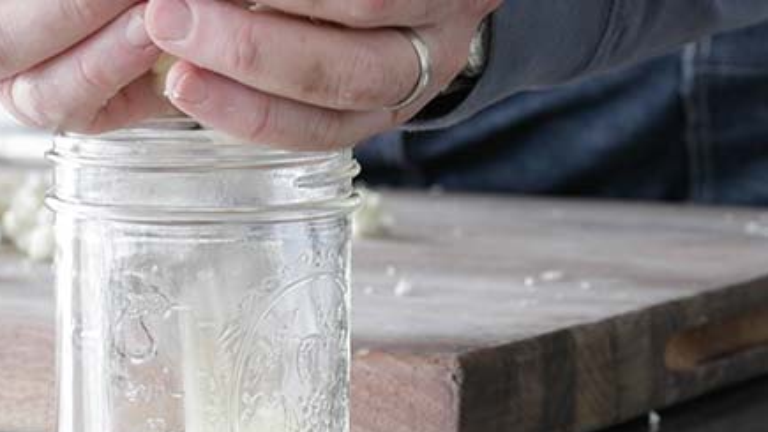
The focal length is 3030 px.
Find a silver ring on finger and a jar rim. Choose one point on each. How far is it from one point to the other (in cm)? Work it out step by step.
Silver ring on finger: at (421, 67), depth ≈ 85.2 cm
Jar rim: at (179, 148), depth ≈ 81.6 cm
Difference in the image plane ≈ 7.2 cm
Depth difference = 85.2 − 81.6 = 3.6 cm
Total distance = √(difference in the image plane² + depth difference²) = √(7.2² + 3.6²) = 8.0 cm
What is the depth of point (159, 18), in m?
0.808
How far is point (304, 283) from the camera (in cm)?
83.2
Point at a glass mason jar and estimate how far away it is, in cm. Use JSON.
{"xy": [200, 353], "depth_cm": 81.8}
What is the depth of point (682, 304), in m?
1.074
